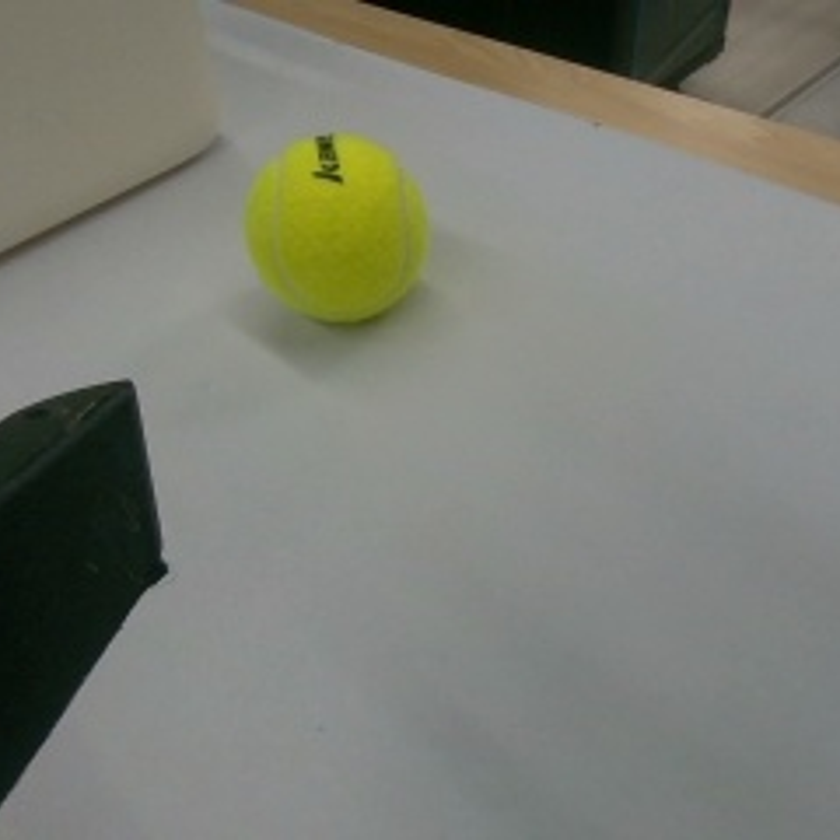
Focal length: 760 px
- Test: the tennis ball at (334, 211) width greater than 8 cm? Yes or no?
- no
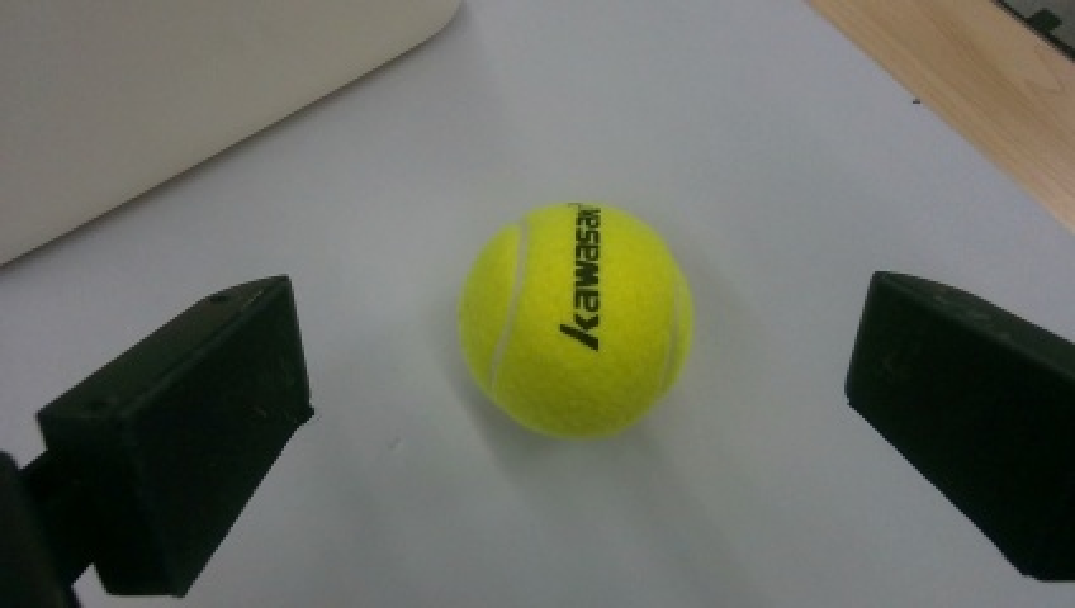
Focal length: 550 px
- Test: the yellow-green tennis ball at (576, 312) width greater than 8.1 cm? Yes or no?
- no
